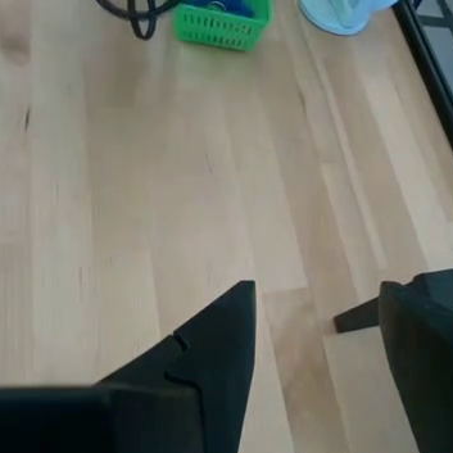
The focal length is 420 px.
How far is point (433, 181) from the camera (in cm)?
50.5
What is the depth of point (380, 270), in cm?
43.3
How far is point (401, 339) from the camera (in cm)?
9.2
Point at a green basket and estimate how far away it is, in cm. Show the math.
Position in the image: (207, 26)
Edge pixels: (175, 25), (266, 25)
Size in the image = 266 − 175 = 91 px
Physical size ≈ 10.0 cm
Depth = focal length × physical size ÷ size in the image = 420 × 10.0 ÷ 91 = 46.2 cm
